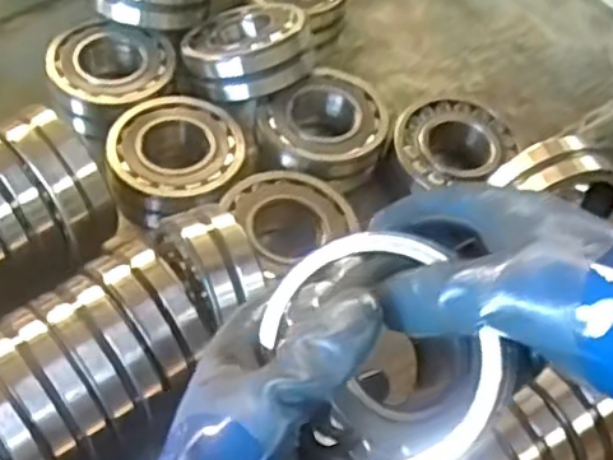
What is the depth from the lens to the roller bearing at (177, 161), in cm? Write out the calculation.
Edges: (110, 188), (244, 131)
Physical size across the line of sight: about 12.6 cm
Apparent size = sqrt((244 - 110)^2 + (188 - 131)^2) = 146 px
Focal length: about 830 px
Distance = focal length * physical size / apparent size = 830 * 12.6 / 146 = 71.6 cm
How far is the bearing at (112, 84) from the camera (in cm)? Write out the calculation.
Edges: (67, 121), (164, 35)
Physical size across the line of sight: about 12.0 cm
Apparent size = sqrt((164 - 67)^2 + (121 - 35)^2) = 130 px
Distance = focal length * physical size / apparent size = 830 * 12.0 / 130 = 76.6 cm
